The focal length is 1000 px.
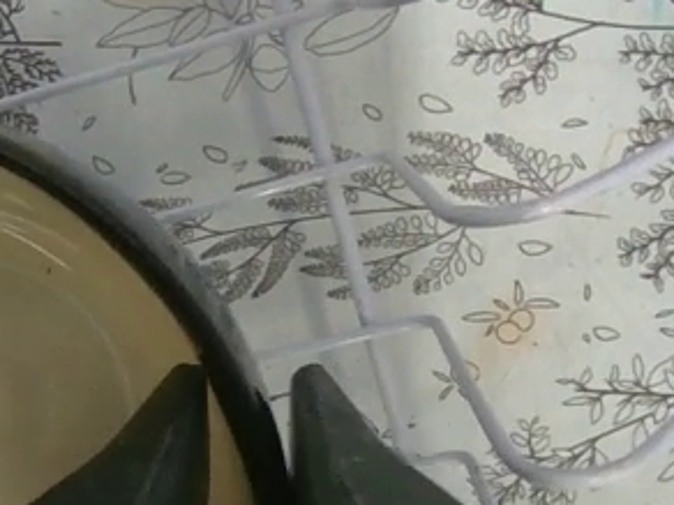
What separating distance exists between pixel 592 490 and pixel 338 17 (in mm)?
115

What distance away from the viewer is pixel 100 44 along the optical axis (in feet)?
0.700

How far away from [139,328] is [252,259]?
0.204 ft

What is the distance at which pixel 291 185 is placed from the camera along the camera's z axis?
0.215 m

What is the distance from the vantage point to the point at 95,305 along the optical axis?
158mm

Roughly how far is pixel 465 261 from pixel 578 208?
0.026 meters

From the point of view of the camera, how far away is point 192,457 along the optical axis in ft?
0.364

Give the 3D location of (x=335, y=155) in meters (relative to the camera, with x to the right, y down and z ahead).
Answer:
(-0.001, -0.021, 0.215)

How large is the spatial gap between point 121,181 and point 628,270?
0.110 meters

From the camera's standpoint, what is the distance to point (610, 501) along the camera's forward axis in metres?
0.219

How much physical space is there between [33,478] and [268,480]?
2.15 inches

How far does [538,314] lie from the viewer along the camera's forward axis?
0.711 feet

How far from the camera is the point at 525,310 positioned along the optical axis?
0.217 meters

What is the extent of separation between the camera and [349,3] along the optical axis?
0.213 meters

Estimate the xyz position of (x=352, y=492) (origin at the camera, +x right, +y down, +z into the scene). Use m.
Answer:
(0.001, 0.023, 0.094)

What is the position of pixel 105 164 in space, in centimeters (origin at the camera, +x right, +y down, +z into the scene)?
(-5.1, -1.9, 21.5)

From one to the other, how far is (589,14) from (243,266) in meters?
0.090

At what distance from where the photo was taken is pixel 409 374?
0.713 feet
